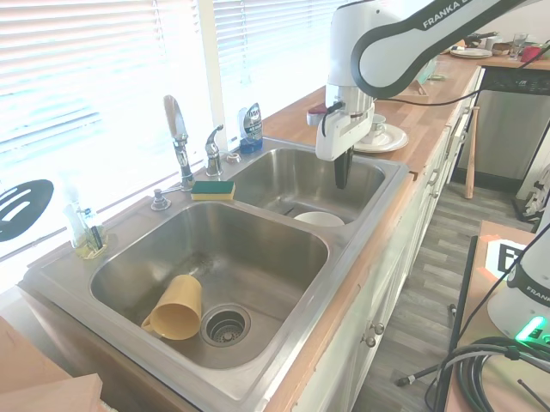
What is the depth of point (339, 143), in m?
0.636
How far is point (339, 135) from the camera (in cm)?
63.5
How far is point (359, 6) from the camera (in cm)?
55.1
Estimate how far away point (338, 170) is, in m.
0.724
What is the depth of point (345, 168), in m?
0.718
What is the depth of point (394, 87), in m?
0.492
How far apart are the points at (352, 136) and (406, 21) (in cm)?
25.1
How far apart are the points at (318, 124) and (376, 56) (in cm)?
16.6
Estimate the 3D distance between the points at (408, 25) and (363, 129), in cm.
28.0
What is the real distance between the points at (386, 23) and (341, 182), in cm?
31.1
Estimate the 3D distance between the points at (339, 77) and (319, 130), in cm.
10.1
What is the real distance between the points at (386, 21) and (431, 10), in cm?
12.8
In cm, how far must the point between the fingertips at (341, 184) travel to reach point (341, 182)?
1.5
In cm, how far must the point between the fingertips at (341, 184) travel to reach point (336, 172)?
3.6
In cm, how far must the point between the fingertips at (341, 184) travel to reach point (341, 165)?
5.8
